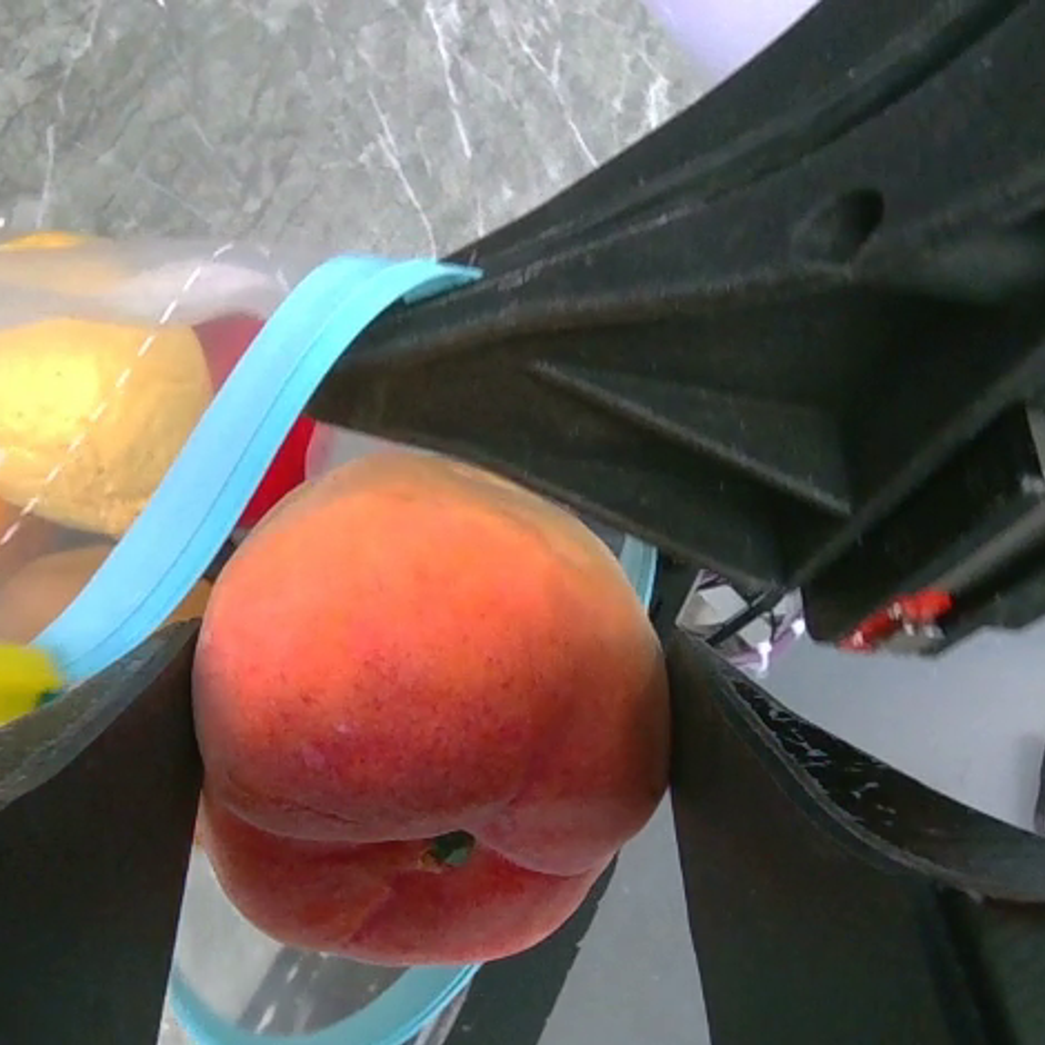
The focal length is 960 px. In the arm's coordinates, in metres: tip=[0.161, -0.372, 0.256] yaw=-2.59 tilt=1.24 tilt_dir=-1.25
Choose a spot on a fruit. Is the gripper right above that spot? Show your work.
Fruit: pixel (432, 723)
Where the gripper would land: (447, 652)
Gap right in the picture: about -0.016 m
Gap up in the picture: about -0.013 m
Picture right, in the arm's axes = (cos(yaw), sin(yaw)) = (cos(-2.59), sin(-2.59)) = (-0.852, -0.524)
Picture up, in the arm's axes = (-sin(yaw), cos(yaw)) = (0.524, -0.852)
Move = gap right * picture right + gap up * picture up = -0.016 * (-0.852, -0.524) + (-0.013) * (0.524, -0.852) = (0.007, 0.019) m
New position = tip + move = (0.161, -0.372) + (0.007, 0.019) = (0.168, -0.353) m
Distance to move = sqrt(0.007^2 + 0.019^2) = 0.02025 m
Lined up (within 0.02 m)? 0.02025 >= 0.02, so no
